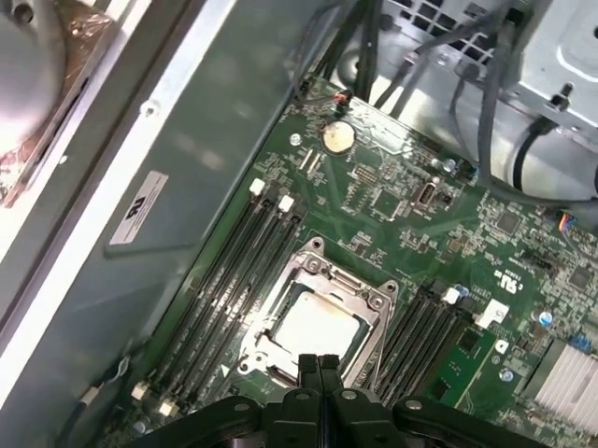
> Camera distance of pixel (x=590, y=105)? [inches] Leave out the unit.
6.2
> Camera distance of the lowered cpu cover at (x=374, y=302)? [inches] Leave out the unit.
9.2
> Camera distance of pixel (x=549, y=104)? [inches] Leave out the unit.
6.3
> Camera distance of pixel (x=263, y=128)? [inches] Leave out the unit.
9.1
